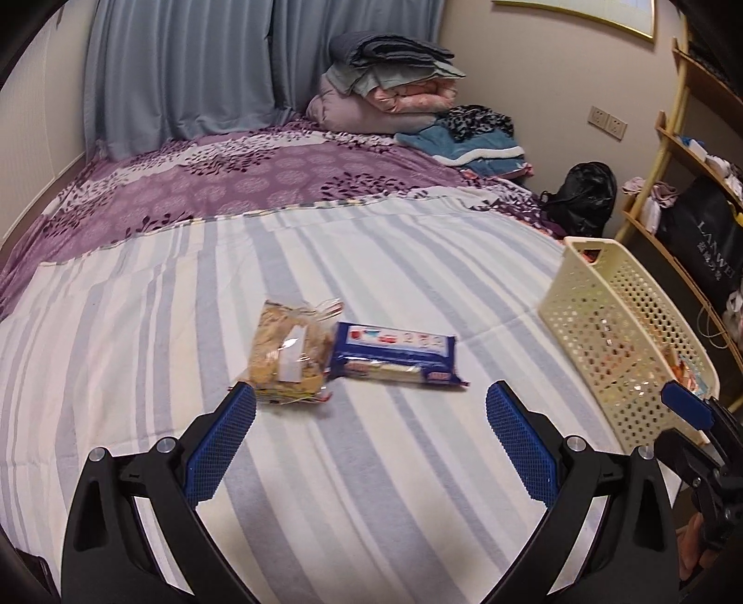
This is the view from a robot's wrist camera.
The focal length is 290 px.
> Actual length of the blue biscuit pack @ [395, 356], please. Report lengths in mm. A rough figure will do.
105mm
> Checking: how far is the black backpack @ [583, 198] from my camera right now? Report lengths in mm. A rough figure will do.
717mm
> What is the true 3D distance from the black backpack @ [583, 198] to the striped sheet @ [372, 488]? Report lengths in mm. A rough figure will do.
1033mm
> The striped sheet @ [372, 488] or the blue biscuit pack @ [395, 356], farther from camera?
the blue biscuit pack
